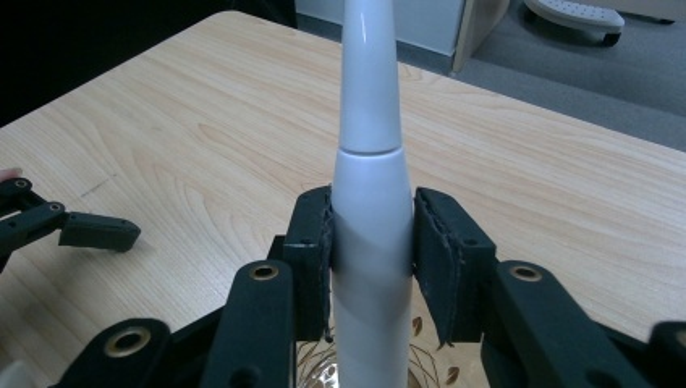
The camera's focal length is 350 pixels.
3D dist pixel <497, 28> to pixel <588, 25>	13.4 inches
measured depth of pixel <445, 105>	12.4 inches
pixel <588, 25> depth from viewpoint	54.2 inches
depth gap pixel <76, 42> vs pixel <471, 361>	34.2 inches
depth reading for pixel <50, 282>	8.9 inches
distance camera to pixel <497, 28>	61.2 inches
